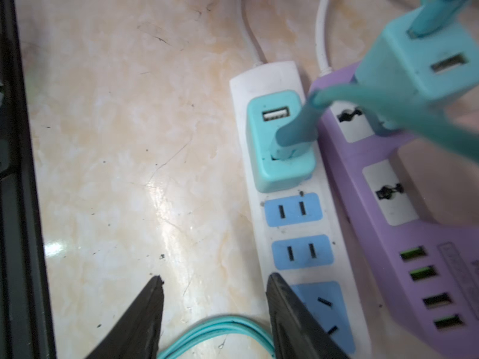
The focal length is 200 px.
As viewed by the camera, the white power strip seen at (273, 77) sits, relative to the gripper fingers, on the right.
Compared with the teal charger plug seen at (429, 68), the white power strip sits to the left in the photo.
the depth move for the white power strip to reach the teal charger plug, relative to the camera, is closer
